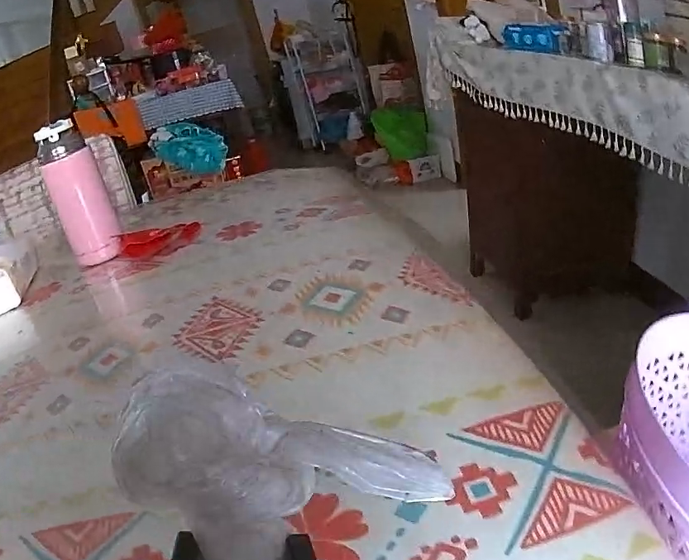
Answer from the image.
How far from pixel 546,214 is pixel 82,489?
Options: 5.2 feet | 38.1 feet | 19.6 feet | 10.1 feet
5.2 feet

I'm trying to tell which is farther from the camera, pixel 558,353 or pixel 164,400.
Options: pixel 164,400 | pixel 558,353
pixel 558,353

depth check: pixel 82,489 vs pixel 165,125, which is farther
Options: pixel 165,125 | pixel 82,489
pixel 165,125

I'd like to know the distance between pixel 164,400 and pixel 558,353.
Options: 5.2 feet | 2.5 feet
5.2 feet

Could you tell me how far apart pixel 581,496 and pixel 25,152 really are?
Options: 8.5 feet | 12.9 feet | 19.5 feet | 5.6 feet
12.9 feet

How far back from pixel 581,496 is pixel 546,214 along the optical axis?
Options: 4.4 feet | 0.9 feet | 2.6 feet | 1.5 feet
4.4 feet

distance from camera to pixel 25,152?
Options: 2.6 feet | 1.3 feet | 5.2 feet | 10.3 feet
10.3 feet

